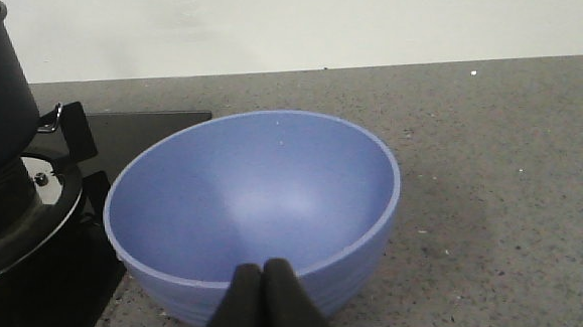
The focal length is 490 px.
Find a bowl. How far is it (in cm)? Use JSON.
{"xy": [252, 211], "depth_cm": 31.8}
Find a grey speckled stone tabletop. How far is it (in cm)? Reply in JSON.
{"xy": [482, 185], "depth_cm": 33.5}
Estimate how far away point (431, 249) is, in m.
0.292
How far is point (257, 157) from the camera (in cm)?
31.7
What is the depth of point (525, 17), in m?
0.493
